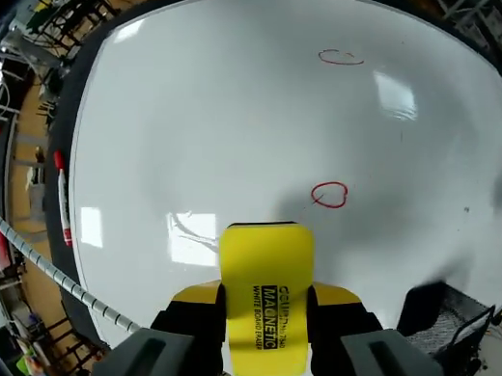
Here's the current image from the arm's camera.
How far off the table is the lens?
7.2 inches
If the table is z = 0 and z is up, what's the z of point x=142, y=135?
0.0 inches
